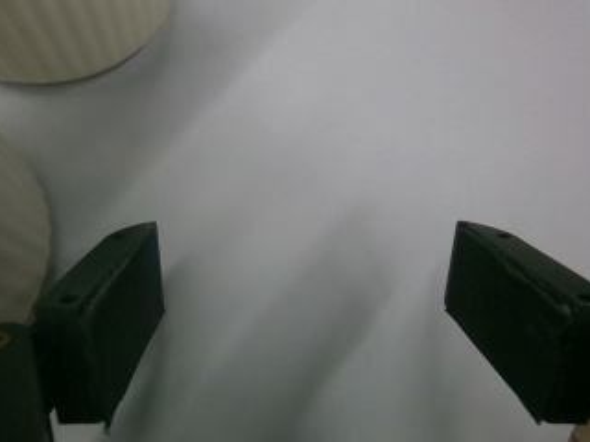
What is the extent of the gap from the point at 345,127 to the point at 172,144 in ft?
0.197

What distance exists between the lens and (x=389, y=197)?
0.138 meters

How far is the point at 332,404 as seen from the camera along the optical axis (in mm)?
114

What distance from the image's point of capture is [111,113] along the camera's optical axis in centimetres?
12.7

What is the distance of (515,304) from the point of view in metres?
0.076

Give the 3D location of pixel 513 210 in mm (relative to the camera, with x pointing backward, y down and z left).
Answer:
(-145, -4, -76)

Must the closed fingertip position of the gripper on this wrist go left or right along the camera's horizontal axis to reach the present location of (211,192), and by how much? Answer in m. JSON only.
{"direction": "left", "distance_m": 0.028}

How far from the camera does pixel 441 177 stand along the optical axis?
144mm

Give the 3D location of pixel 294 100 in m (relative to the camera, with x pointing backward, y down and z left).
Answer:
(-0.142, -0.043, 0.001)

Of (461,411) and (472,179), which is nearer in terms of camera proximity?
(461,411)

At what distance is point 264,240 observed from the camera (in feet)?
0.409

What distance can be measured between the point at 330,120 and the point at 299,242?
46 millimetres

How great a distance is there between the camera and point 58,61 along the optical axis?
11.2cm

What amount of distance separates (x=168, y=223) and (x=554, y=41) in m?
0.175

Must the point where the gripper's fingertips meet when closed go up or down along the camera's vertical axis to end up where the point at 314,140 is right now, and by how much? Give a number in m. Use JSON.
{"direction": "up", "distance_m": 0.035}

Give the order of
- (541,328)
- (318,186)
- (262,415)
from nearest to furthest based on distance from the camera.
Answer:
(541,328), (262,415), (318,186)

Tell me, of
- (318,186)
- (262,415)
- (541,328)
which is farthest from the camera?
(318,186)

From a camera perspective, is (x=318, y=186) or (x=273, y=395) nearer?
(x=273, y=395)

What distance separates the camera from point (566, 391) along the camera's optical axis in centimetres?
6.8

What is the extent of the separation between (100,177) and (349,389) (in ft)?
0.322

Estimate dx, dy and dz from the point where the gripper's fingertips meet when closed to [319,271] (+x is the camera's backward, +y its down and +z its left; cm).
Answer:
(-1.1, 0.8, -0.6)

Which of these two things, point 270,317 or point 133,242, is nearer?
point 133,242

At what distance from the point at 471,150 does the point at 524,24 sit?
7.1cm

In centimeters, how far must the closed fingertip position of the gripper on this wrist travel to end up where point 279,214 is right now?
1.8

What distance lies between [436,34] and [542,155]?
0.206ft

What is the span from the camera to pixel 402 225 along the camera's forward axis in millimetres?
135

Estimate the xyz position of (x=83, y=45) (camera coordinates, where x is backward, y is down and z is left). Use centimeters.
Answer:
(-11.1, -5.1, 6.1)
